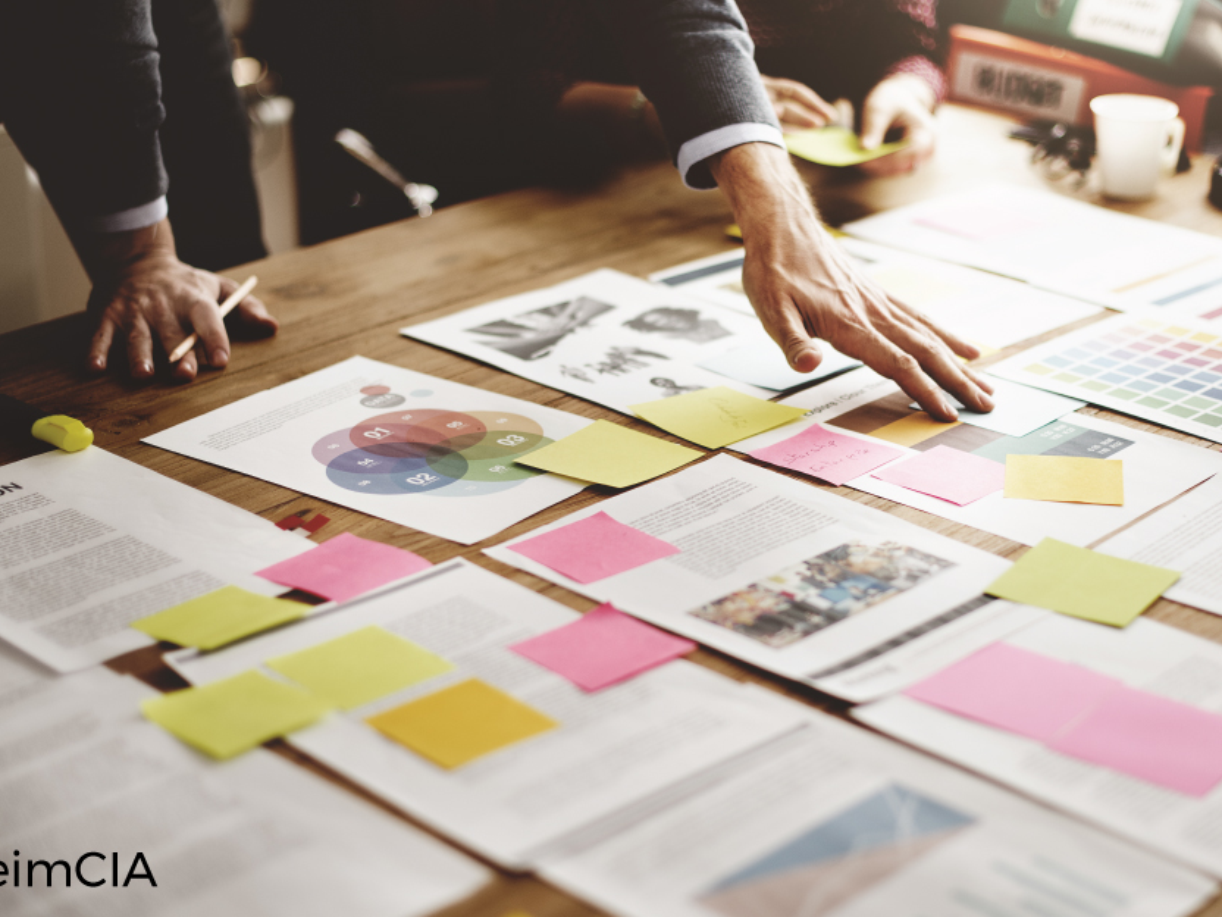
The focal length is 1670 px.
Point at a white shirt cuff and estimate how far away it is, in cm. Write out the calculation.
Location: (721, 143)
Endpoints: (676, 165), (779, 128)
Span in pixels = sqrt((779 - 676)^2 + (165 - 128)^2) = 109 px
Physical span ≈ 8.0 cm
Depth = focal length * physical span / span in pixels = 1670 * 8.0 / 109 = 122.6 cm
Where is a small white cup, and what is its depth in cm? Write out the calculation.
Location: (1136, 143)
Endpoints: (1131, 199), (1140, 94)
Span in pixels = sqrt((1140 - 1131)^2 + (199 - 94)^2) = 105 px
Physical span ≈ 9.4 cm
Depth = focal length * physical span / span in pixels = 1670 * 9.4 / 105 = 149.5 cm
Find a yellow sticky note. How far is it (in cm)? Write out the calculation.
Location: (1081, 584)
Endpoints: (999, 576), (1169, 585)
Span in pixels = sqrt((1169 - 999)^2 + (585 - 576)^2) = 170 px
Physical span ≈ 8.9 cm
Depth = focal length * physical span / span in pixels = 1670 * 8.9 / 170 = 87.4 cm
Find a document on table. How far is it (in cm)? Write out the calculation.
Location: (865, 842)
Endpoints: (541, 869), (1215, 888)
Span in pixels = sqrt((1215 - 541)^2 + (888 - 869)^2) = 674 px
Physical span ≈ 28.1 cm
Depth = focal length * physical span / span in pixels = 1670 * 28.1 / 674 = 69.6 cm
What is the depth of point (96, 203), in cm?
120.6
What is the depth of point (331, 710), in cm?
77.6
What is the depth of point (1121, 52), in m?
1.677
